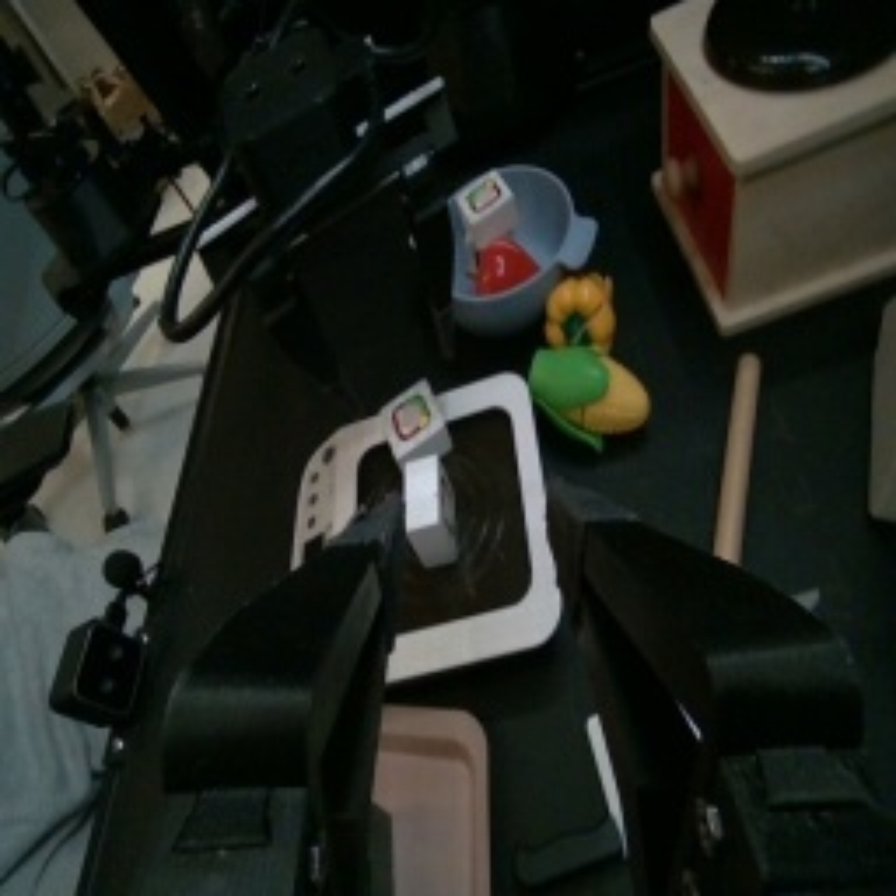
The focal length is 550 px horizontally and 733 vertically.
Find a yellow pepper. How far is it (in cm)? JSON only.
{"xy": [579, 309], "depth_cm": 38.3}
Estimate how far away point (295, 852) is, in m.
0.069
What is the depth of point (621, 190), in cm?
49.5
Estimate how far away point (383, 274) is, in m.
0.540
